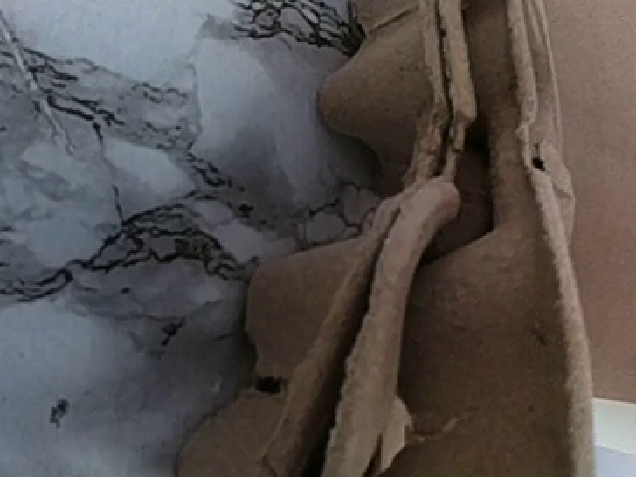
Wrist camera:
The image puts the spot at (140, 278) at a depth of 0.117 m.
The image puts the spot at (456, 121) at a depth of 0.124 m.
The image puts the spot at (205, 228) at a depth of 0.133 m.
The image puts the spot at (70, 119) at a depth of 0.102 m.
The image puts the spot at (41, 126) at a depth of 0.097 m.
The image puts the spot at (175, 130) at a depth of 0.124 m.
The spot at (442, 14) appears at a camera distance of 0.127 m.
